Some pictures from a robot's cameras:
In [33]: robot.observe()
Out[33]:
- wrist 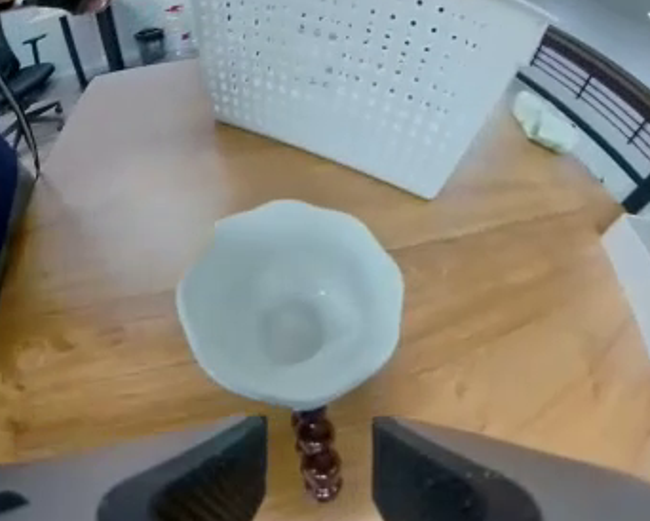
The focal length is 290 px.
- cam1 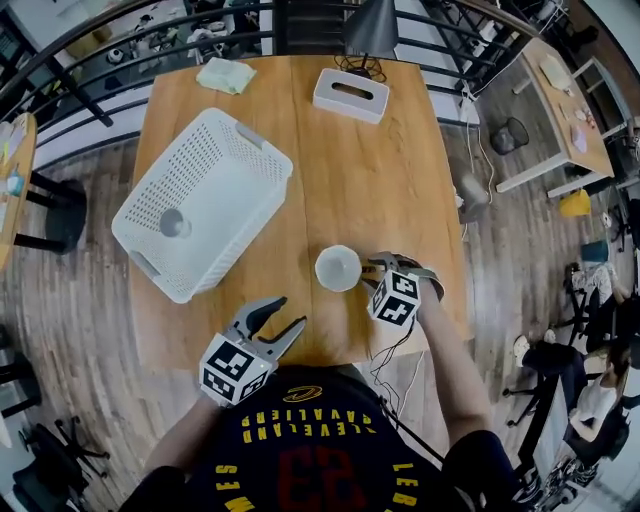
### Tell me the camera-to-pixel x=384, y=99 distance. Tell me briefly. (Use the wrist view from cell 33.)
The camera sees pixel x=384, y=99 at a depth of 250 mm.

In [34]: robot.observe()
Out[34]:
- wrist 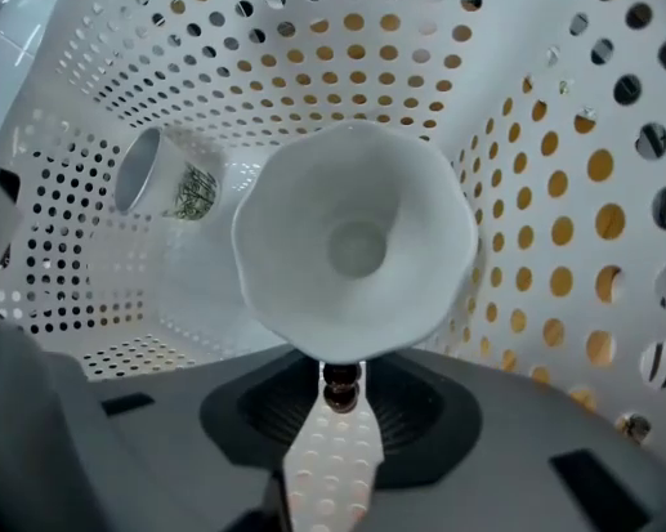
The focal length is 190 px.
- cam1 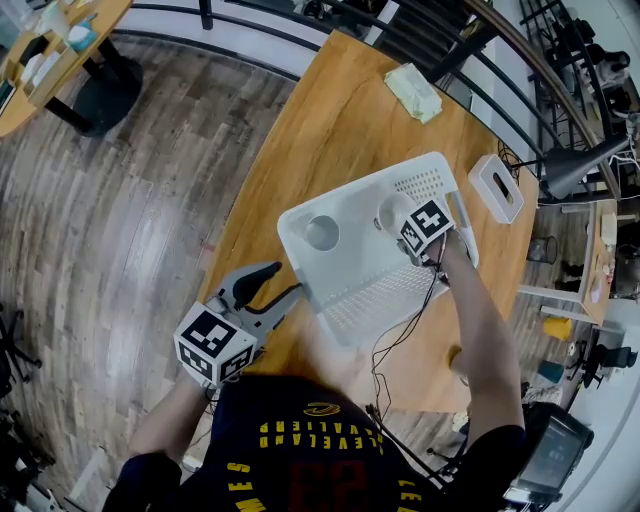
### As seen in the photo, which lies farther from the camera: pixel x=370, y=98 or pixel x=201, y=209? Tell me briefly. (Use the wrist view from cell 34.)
From the camera's viewpoint, the farther of pixel x=370, y=98 and pixel x=201, y=209 is pixel x=201, y=209.

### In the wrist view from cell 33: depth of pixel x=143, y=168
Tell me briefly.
Seen from the camera, pixel x=143, y=168 lies at a depth of 293 mm.

